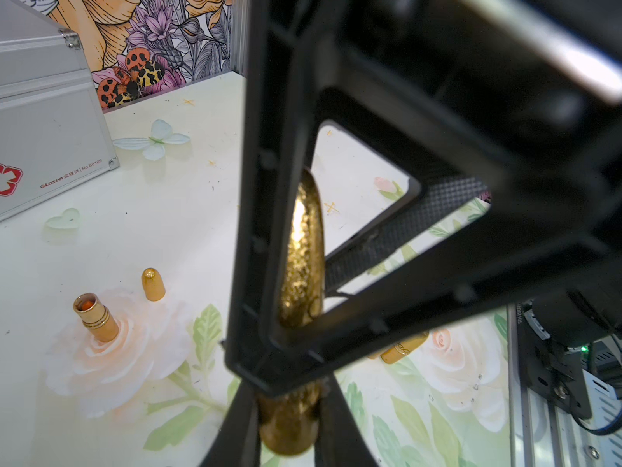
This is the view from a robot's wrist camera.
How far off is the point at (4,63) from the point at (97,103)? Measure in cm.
It's about 8.9 cm.

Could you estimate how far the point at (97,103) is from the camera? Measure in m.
0.304 m from the camera.

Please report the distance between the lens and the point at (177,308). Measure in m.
It's roughly 0.274 m from the lens.

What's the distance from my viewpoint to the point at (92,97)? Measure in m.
It's 0.295 m away.

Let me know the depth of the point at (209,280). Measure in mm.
304 mm, roughly.

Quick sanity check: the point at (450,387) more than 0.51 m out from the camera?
nope

